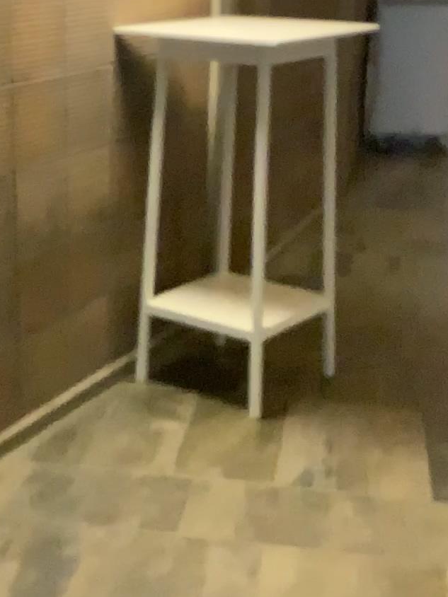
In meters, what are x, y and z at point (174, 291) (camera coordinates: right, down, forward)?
(-0.17, -0.02, 3.81)

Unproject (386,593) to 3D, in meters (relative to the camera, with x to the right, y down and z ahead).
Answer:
(0.37, 0.68, 2.69)

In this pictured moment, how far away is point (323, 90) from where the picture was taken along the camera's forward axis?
3.52 meters

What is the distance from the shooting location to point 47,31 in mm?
3135

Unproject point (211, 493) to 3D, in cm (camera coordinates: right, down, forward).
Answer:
(-3, 52, 311)

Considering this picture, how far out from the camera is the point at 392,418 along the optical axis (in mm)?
3600

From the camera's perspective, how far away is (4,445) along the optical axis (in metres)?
3.25

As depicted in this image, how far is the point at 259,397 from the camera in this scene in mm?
3615

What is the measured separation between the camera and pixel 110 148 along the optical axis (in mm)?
3587

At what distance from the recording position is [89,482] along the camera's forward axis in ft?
10.3

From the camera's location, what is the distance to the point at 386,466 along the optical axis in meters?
3.29

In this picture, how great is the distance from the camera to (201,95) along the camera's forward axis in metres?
4.08
